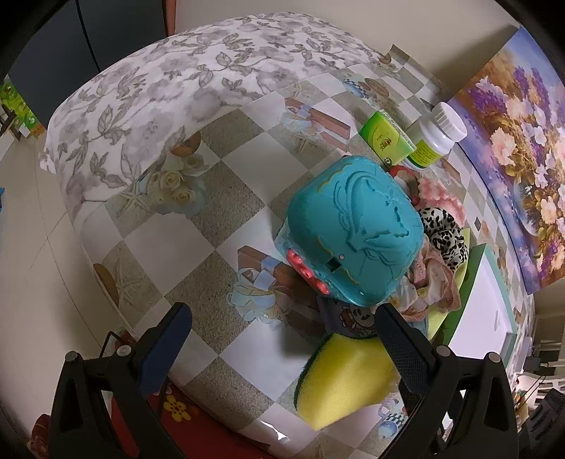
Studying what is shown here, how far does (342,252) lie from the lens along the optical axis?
0.109 meters

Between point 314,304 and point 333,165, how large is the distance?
119 millimetres

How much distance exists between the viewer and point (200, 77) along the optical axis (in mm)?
219

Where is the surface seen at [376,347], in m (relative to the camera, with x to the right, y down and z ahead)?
(0.063, 0.069, 0.122)

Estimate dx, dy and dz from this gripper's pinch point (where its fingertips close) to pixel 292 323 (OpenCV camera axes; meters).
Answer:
(0.009, 0.035, 0.047)

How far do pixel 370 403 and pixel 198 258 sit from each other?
0.595ft

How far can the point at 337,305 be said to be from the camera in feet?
0.573

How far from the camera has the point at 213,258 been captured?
177 millimetres

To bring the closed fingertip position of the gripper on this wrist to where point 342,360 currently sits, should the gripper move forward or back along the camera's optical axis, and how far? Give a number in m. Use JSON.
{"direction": "back", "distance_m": 0.023}

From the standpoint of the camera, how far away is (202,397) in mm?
144

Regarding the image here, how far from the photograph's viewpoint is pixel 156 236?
17.0cm

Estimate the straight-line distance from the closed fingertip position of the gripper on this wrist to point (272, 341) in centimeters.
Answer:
6.4

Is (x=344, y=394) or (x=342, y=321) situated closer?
(x=344, y=394)

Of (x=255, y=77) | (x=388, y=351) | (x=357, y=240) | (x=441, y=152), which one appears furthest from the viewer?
(x=255, y=77)

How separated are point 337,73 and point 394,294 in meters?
0.351

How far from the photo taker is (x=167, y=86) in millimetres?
207

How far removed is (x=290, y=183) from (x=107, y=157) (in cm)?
21.3

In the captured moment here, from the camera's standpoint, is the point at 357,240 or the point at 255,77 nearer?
the point at 357,240

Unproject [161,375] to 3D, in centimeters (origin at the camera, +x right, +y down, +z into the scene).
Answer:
(-4.9, 5.4, 6.6)

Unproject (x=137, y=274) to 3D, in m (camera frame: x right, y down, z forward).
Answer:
(-0.126, 0.028, 0.158)

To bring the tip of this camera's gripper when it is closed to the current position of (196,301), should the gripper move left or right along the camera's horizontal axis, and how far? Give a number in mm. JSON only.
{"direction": "left", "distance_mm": 70}

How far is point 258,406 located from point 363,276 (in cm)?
14.9

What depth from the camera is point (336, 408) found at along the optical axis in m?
0.105

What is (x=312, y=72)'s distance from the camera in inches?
10.20

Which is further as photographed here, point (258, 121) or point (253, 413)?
point (258, 121)

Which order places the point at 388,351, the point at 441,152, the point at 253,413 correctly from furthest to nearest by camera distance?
the point at 441,152, the point at 253,413, the point at 388,351

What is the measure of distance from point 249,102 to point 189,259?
0.194 m
